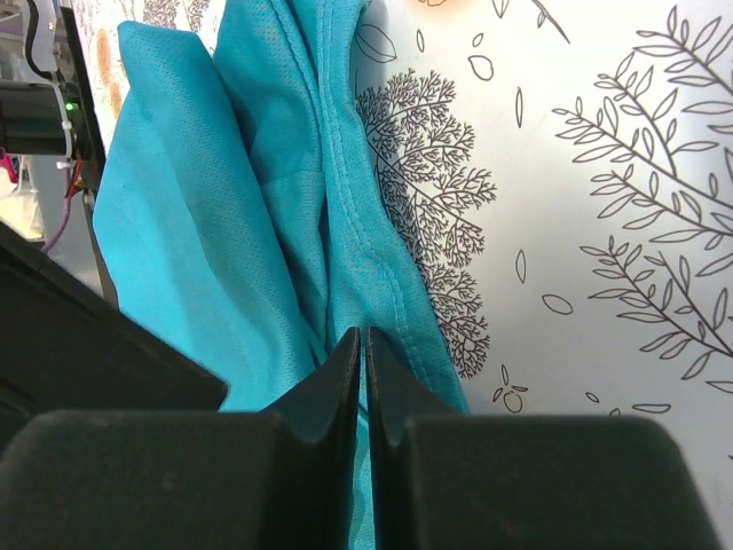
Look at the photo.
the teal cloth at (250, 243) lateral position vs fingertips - left: 4cm
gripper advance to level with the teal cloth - 3cm
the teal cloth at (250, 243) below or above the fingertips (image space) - above
